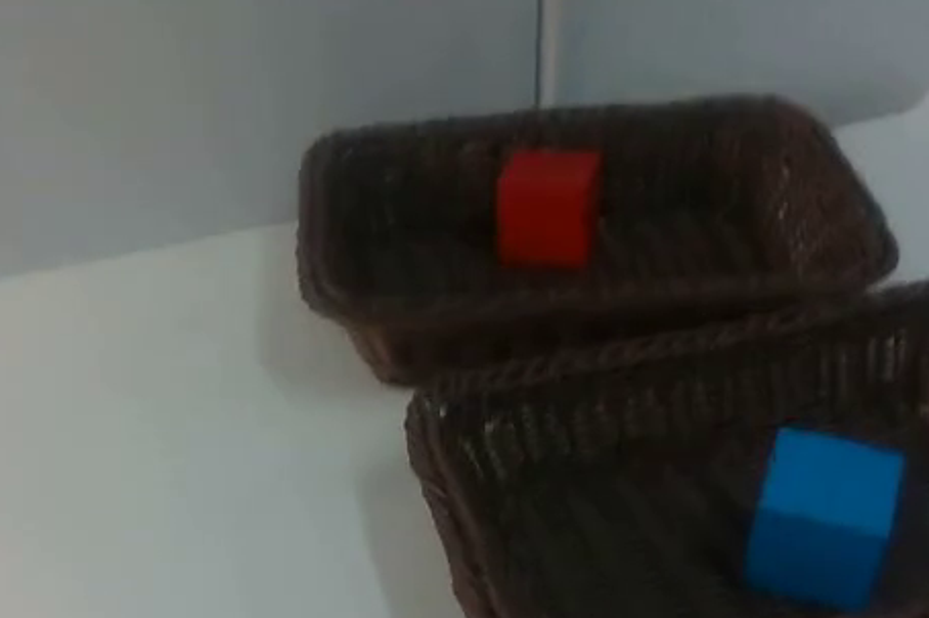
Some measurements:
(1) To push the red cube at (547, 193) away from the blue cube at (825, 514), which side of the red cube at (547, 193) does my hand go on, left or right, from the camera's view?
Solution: right
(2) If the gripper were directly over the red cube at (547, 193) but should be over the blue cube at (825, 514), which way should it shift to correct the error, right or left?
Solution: right
